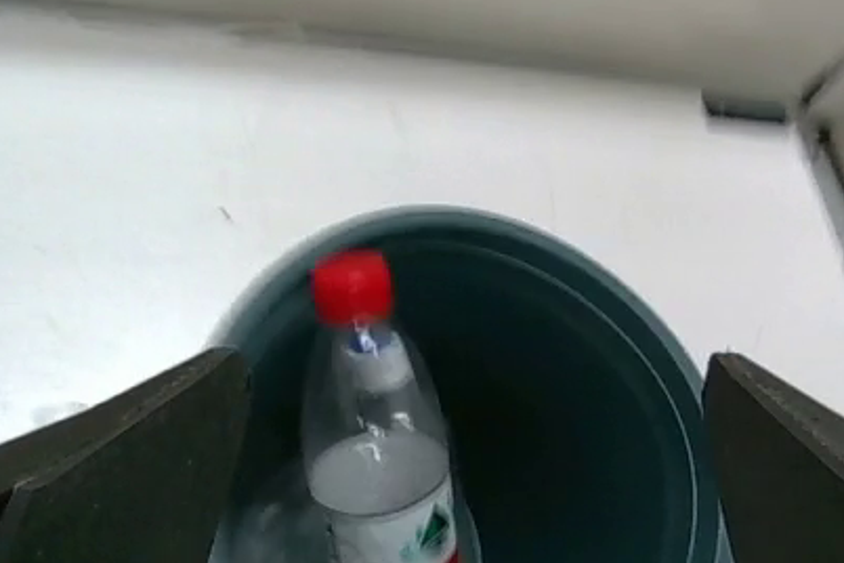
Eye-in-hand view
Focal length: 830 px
The lateral offset of the labelled bottle at (374, 427) from the gripper fingertips is 5.0 centimeters to the left.
To reach the red cap at (351, 280), the hand has to go left.
The approach depth from the fingertips to the red cap at (351, 280) is about 12.7 centimeters.
In the gripper's forward direction, the gap from the tips to the labelled bottle at (374, 427) measures 9.4 centimeters.
